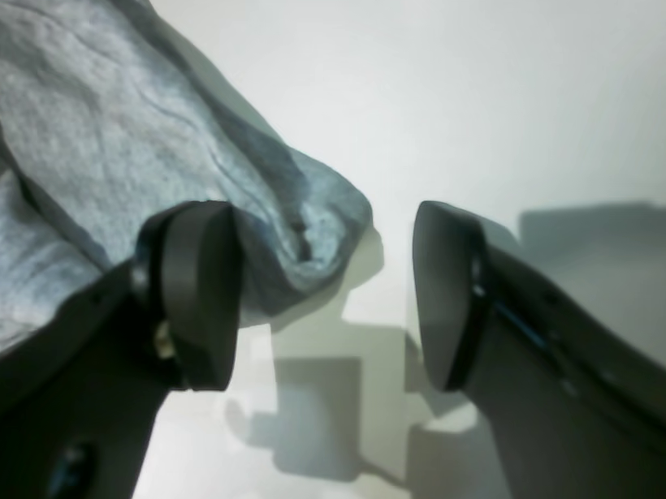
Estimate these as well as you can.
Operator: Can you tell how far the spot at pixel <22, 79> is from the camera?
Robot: 0.138 meters
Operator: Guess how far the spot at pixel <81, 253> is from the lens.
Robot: 0.141 meters
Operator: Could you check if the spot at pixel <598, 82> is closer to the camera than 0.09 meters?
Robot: nope
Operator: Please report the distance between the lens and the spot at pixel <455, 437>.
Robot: 0.134 meters
